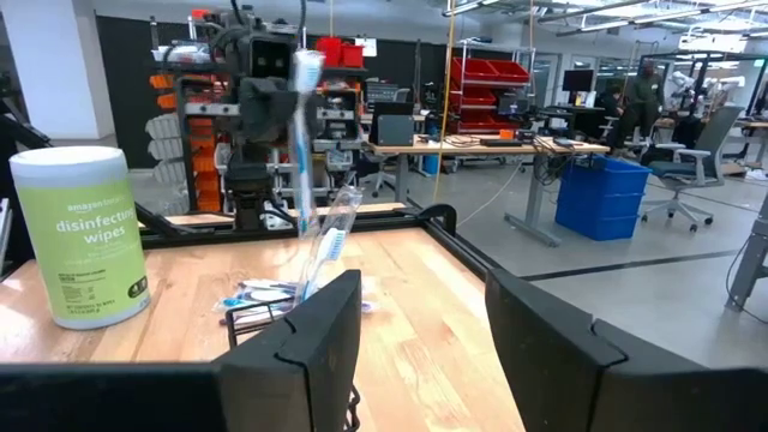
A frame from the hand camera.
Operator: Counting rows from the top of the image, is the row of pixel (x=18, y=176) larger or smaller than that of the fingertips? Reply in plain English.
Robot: The row number is smaller for pixel (x=18, y=176).
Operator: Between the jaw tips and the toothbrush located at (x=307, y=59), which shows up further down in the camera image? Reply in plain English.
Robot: In the camera image, the jaw tips appear further down.
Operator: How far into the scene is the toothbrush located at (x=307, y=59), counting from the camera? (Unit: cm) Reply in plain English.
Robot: Estimated at 34.5 cm.
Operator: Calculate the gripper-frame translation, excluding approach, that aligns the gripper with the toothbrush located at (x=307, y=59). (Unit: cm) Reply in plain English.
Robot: Adjust 8.0 cm to the left and 6.7 cm up.
